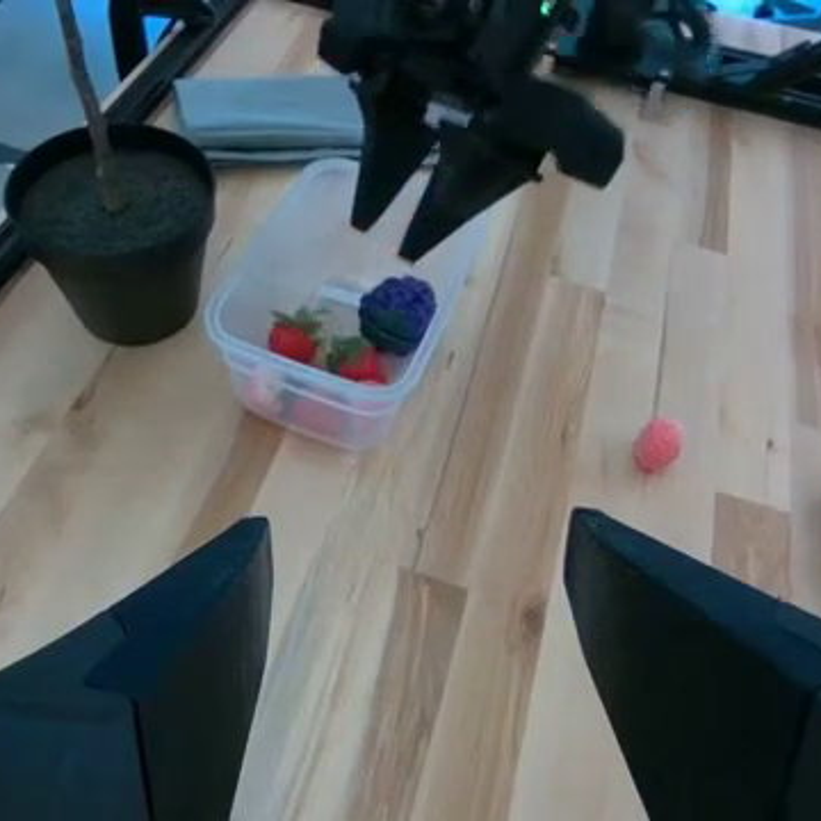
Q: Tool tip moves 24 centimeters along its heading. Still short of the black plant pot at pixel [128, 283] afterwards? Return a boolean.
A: true
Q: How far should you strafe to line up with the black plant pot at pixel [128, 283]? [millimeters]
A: 138 left
